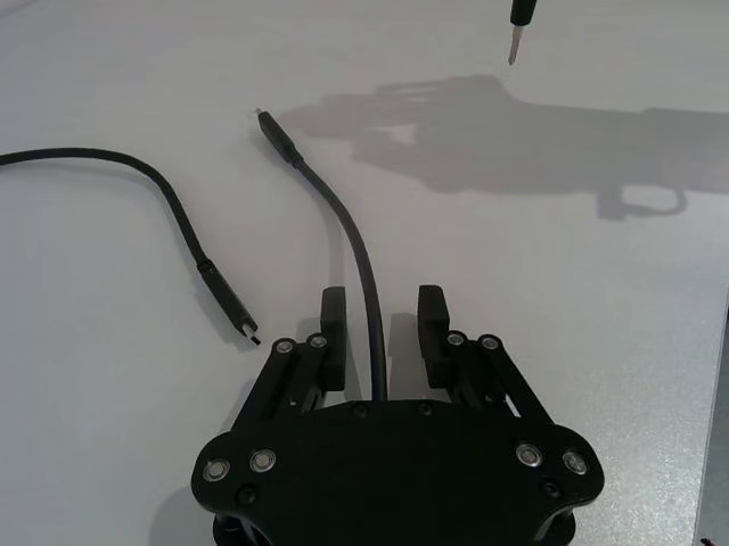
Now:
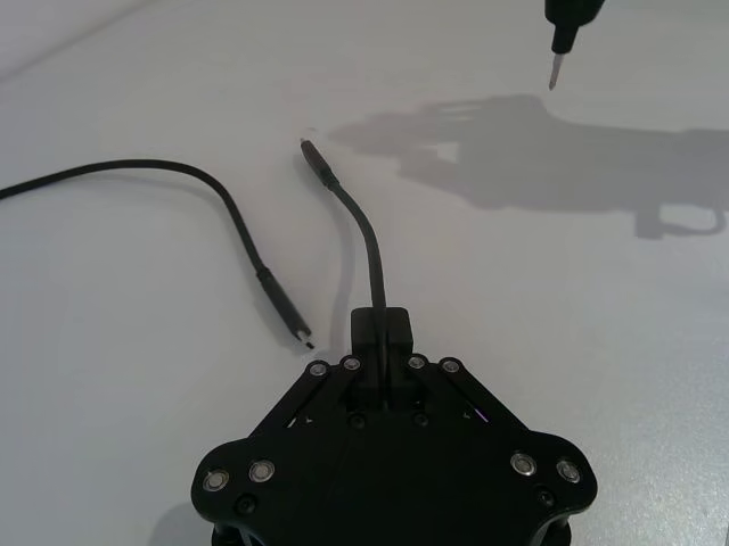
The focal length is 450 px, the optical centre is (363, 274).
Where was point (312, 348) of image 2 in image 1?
[259, 343]
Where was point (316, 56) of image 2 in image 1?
[267, 35]
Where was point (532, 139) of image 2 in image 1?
[492, 120]
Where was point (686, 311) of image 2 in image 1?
[649, 293]
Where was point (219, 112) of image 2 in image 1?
[160, 93]
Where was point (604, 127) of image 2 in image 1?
[564, 108]
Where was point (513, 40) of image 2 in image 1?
[471, 20]
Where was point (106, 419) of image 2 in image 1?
[23, 435]
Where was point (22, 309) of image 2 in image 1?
out of view
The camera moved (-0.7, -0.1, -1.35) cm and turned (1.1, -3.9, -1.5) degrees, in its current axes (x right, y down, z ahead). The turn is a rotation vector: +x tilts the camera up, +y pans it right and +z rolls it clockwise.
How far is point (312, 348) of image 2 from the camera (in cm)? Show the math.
Same point in image 1: (259, 343)
Lens distortion: small
With the camera's turn undone = (259, 343) rotated by (-1.1, 3.9, 1.5) degrees = (289, 349)
Disparity in x = 289 − 312 = -23 px
Pixels from centre = 289 − 363 = -74 px
Depth = (focal length × move right − pixels from centre × move ahead) ÷ disparity = (450 × (-0.7) − (-74) × (-1.35)) ÷ (-23) = (-315 − 99.9) ÷ (-23) = -414.9 ÷ (-23) = 18.0 cm
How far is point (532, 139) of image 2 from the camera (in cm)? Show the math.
Same point in image 1: (492, 120)
Lens distortion: small
With the camera's turn undone = (492, 120) rotated by (-1.1, 3.9, 1.5) degrees = (529, 130)
Disparity in y = 130 − 139 = -9 px, too small to triangulate
Depth by eye ≈ 27.7 cm
